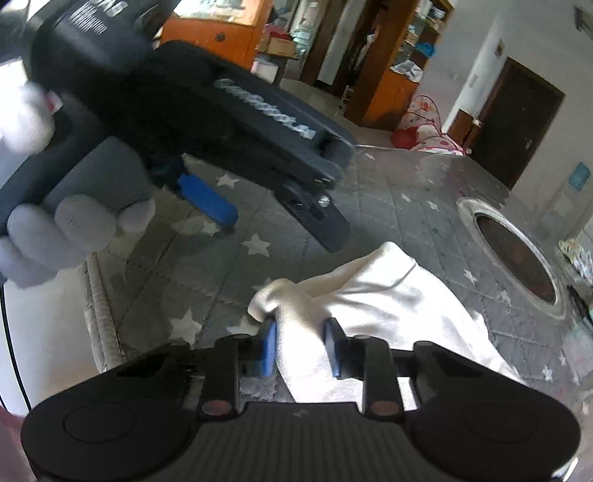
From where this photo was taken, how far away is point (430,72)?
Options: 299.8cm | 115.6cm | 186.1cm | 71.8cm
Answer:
299.8cm
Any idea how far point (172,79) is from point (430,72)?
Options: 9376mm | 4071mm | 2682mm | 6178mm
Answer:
4071mm
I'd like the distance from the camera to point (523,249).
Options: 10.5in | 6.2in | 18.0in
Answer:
18.0in
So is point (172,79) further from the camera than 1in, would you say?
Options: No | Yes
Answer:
Yes
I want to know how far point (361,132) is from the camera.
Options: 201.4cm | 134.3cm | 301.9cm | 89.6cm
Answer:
301.9cm
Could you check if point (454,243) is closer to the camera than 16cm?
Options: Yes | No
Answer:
No
